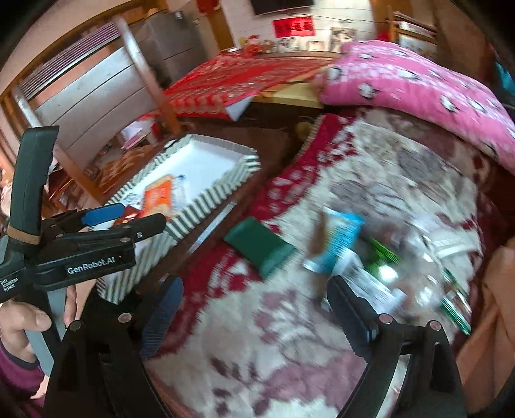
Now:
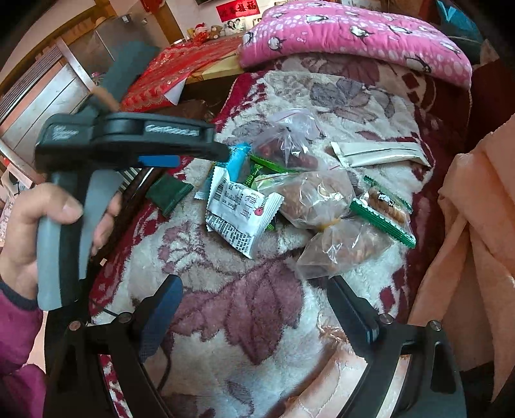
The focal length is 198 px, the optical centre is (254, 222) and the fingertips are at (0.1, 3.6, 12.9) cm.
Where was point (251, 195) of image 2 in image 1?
[384, 292]
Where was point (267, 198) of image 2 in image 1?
[394, 295]
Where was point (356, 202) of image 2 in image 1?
[444, 299]
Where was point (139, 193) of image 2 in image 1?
[215, 234]
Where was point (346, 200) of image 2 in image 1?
[439, 297]
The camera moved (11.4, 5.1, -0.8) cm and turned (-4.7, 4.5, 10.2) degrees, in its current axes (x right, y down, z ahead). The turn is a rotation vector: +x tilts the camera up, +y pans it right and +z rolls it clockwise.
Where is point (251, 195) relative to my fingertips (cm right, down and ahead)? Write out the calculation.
In image 1: (384, 292)
Lens distortion: too large to triangulate
Depth ~ 16.2 cm
Right of the camera = (x - centre x) * depth / focal length = (251 - 254) * 16.2 / 198 = -0.2 cm
Down from the camera = (y - centre y) * depth / focal length = (195 - 222) * 16.2 / 198 = -2.2 cm
Offset = (right, down, depth) - fingertips = (-0.2, -2.2, 16.2) - (0.1, 3.6, 12.9) = (-0.3, -5.8, 3.3) cm
Between the fingers? no
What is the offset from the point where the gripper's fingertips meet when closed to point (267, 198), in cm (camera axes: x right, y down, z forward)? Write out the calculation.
In image 1: (394, 295)
Lens distortion: too large to triangulate
Depth ~ 15.8 cm
Right of the camera = (x - centre x) * depth / focal length = (267 - 254) * 15.8 / 198 = 1.0 cm
Down from the camera = (y - centre y) * depth / focal length = (198 - 222) * 15.8 / 198 = -1.9 cm
Offset = (right, down, depth) - fingertips = (1.0, -1.9, 15.8) - (0.1, 3.6, 12.9) = (0.9, -5.5, 2.9) cm
Between the fingers? no
